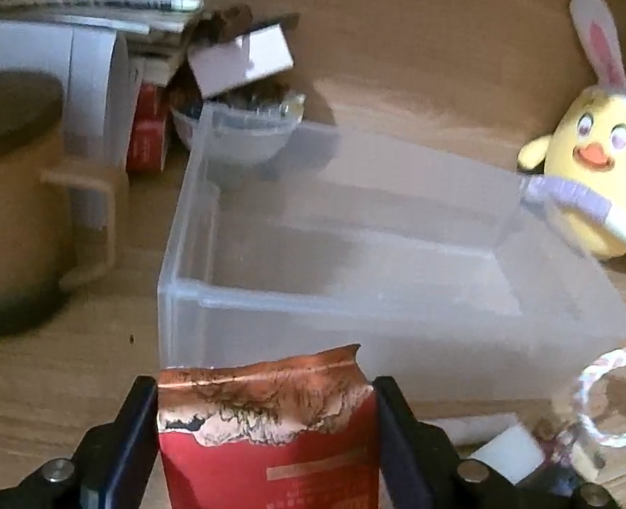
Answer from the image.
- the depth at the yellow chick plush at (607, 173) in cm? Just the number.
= 34.2
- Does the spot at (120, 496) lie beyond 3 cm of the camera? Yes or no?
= yes
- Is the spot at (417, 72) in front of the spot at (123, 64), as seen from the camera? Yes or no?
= no
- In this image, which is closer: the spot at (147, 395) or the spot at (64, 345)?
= spot at (147, 395)
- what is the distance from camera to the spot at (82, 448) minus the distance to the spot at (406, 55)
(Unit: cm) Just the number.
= -30.7
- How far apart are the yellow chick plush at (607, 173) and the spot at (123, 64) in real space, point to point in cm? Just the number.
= 41.1
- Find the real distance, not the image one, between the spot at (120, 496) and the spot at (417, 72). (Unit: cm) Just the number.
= 42.0
